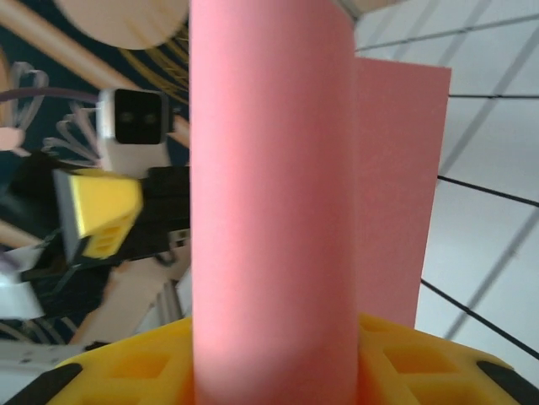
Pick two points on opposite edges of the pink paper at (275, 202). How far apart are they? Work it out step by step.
Actual size: about 3.2 cm
Opposite edges: (192, 202), (353, 202)
Size in the image = 353 - 192 = 161 px
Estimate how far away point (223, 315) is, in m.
0.060
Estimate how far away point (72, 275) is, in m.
0.309
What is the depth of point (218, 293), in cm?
6.1
